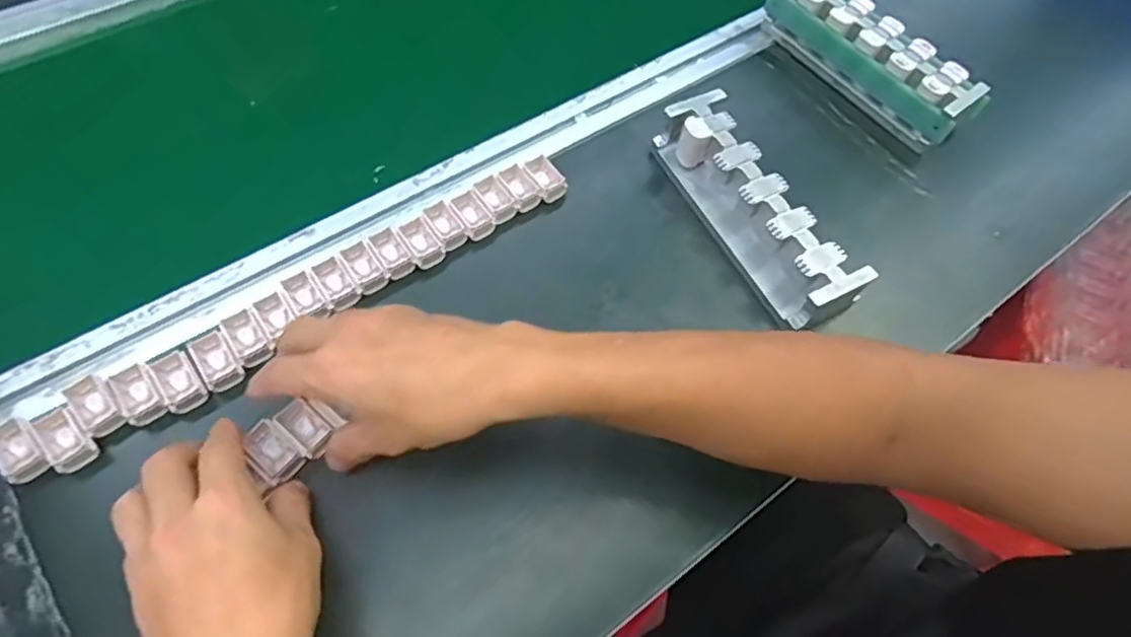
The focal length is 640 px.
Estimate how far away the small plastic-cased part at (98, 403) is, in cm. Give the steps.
Endpoints: (78, 381), (109, 434)
Real size: about 3.7 cm
Apparent size = sqrt((109 - 78)^2 + (434 - 381)^2) = 61 px
Depth = focal length * real size / apparent size = 640 * 3.7 / 61 = 38.8 cm
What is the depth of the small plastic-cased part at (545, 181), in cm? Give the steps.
Endpoints: (535, 158), (559, 198)
Real size: about 3.6 cm
Apparent size = sqrt((559 - 535)^2 + (198 - 158)^2) = 47 px
Depth = focal length * real size / apparent size = 640 * 3.6 / 47 = 49.0 cm
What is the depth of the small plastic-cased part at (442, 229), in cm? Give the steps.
Endpoints: (432, 204), (461, 245)
Real size: about 3.6 cm
Apparent size = sqrt((461 - 432)^2 + (245 - 204)^2) = 50 px
Depth = focal length * real size / apparent size = 640 * 3.6 / 50 = 46.1 cm
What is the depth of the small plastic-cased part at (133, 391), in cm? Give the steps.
Endpoints: (124, 370), (151, 422)
Real size: about 3.6 cm
Apparent size = sqrt((151 - 124)^2 + (422 - 370)^2) = 59 px
Depth = focal length * real size / apparent size = 640 * 3.6 / 59 = 39.1 cm
